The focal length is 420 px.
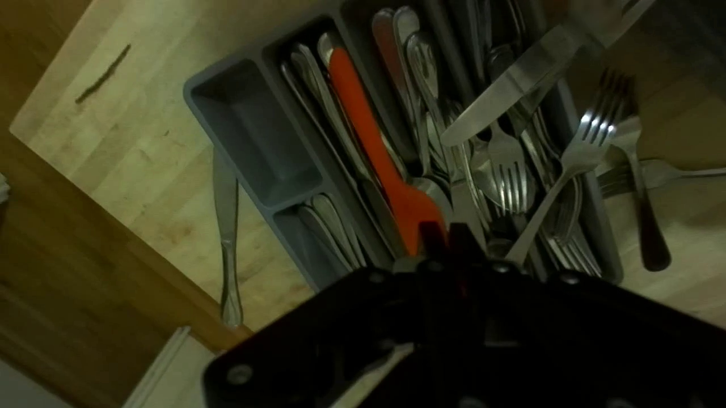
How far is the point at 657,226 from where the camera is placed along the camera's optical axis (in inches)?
14.63

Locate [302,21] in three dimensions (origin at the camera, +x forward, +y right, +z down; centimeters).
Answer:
(28.6, -4.4, -12.6)

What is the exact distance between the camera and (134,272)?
5.435ft

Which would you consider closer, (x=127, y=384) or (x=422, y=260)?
(x=422, y=260)

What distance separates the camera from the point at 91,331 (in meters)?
1.86

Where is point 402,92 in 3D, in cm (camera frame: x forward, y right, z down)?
(33.1, 2.9, -9.0)

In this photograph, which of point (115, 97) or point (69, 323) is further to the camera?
point (69, 323)

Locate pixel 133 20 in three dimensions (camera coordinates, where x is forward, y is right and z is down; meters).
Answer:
(0.338, -0.189, -0.151)

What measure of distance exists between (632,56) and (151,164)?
0.42 m

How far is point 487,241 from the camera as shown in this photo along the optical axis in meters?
0.37

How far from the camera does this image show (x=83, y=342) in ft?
6.24

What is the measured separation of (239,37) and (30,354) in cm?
239.6

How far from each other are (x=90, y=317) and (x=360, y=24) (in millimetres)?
2024

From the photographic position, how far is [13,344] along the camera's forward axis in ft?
6.48

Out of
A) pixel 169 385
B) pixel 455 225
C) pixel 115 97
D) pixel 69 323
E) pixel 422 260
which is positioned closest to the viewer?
pixel 422 260

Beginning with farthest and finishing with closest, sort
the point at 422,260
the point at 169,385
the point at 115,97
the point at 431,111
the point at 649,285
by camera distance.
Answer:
the point at 169,385
the point at 649,285
the point at 115,97
the point at 431,111
the point at 422,260

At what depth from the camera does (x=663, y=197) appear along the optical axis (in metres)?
0.36

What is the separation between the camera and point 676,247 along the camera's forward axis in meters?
0.38

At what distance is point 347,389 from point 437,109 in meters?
0.26

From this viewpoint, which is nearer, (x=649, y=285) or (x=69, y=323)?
(x=649, y=285)

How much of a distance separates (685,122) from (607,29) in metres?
0.20

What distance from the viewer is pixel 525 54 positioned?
27.3 cm

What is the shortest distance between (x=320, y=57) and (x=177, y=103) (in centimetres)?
14.7
